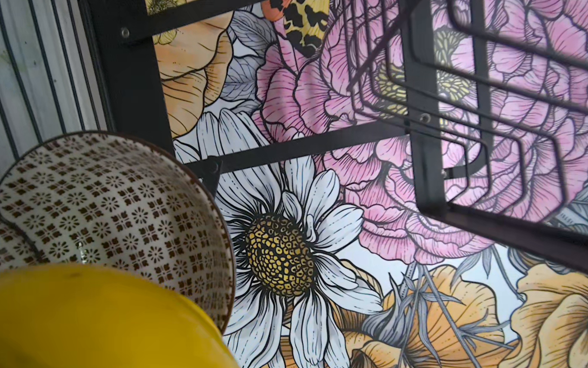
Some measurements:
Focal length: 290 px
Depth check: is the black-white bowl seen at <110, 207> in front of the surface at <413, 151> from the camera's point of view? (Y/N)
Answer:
Y.
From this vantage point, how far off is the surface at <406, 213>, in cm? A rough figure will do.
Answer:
35 centimetres.
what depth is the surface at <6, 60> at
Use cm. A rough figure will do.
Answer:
15 centimetres.
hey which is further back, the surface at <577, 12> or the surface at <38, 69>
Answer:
The surface at <577, 12>.
